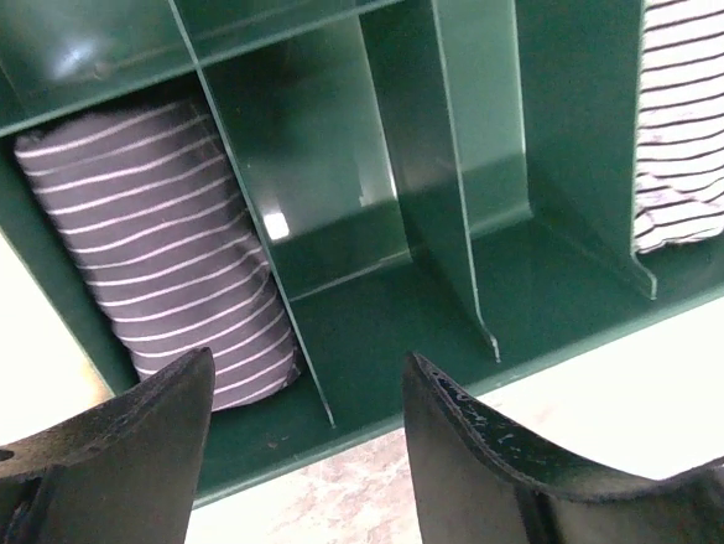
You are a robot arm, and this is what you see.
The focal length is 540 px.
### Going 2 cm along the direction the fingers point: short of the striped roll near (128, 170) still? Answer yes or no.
yes

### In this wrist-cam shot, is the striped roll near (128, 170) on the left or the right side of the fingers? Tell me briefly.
Confirmed: left.

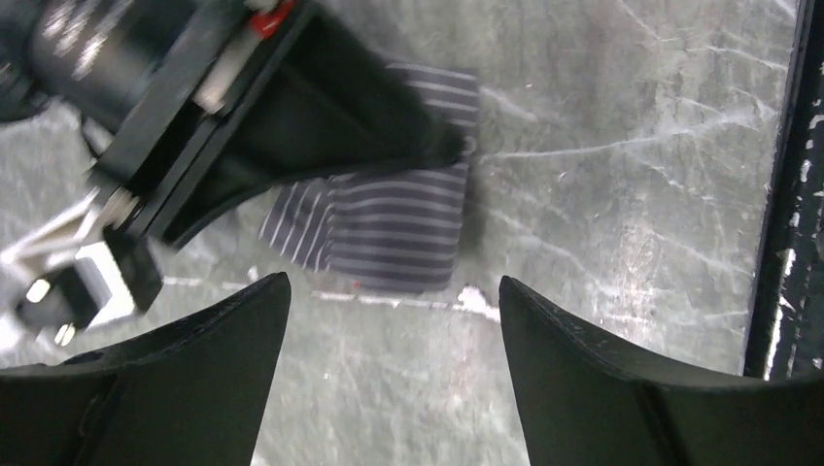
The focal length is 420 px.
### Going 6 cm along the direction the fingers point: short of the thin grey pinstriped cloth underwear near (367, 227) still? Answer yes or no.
no

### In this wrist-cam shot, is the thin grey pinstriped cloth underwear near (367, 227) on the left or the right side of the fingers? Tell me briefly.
Confirmed: left.

